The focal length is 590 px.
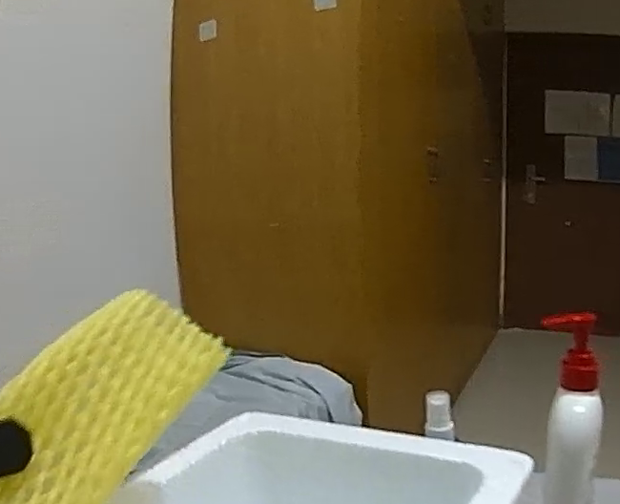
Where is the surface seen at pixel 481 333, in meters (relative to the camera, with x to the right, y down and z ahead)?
(0.951, 0.445, 3.139)

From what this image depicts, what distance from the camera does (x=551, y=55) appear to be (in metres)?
3.512

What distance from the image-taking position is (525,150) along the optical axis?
3657 mm

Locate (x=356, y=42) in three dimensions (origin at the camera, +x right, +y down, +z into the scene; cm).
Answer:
(9.0, -53.9, 143.3)

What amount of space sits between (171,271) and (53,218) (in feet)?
1.582

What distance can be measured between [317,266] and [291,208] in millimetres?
171

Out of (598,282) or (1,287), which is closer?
(1,287)

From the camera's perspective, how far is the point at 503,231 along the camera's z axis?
3.783 metres

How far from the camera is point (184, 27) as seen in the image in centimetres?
165.5

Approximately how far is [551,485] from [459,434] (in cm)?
204.0

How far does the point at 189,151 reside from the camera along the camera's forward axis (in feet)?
5.533

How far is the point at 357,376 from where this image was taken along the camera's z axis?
1544 millimetres

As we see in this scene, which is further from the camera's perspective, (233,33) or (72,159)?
(233,33)

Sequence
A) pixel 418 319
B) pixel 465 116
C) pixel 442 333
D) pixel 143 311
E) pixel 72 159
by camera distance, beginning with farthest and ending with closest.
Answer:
pixel 465 116, pixel 442 333, pixel 418 319, pixel 72 159, pixel 143 311

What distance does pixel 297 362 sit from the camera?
1597mm

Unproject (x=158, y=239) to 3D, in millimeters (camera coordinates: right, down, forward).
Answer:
(-439, -54, 1670)

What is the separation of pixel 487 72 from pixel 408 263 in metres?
1.747

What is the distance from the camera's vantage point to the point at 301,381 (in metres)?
1.474

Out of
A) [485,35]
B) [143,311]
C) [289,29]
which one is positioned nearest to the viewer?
[143,311]

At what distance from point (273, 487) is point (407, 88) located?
1.652 meters

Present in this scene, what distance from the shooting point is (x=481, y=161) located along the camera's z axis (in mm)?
3017

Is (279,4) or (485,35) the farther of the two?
(485,35)

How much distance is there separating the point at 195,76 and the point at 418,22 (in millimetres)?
750
